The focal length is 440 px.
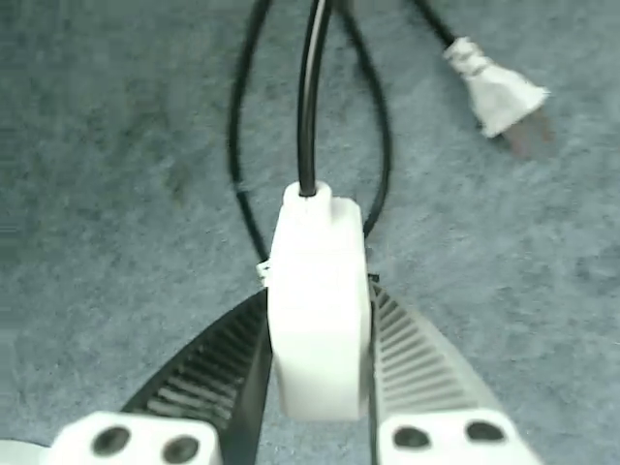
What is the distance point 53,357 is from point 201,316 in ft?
0.312

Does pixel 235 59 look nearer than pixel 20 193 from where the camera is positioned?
Yes

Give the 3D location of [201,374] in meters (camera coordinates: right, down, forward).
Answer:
(-0.022, 0.030, 0.092)

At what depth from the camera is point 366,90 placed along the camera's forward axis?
182mm

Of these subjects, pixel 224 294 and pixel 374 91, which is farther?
pixel 224 294

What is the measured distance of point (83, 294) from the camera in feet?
0.760

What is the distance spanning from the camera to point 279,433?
0.239 metres

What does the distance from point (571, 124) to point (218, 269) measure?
0.167 metres

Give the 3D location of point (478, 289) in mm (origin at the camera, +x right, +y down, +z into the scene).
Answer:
(77, 26, 200)

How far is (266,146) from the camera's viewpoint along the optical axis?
0.641ft

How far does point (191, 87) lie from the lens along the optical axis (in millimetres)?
193

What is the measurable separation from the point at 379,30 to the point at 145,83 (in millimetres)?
104

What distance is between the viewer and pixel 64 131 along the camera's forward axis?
0.680 ft

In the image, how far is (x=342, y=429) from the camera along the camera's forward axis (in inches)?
9.15

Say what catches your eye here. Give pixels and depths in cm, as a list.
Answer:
- white plastic socket block [320,320]: 10.1 cm
- white two-prong plug [499,92]: 16.2 cm

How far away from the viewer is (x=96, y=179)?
21.2 cm

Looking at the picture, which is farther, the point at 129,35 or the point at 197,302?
the point at 197,302
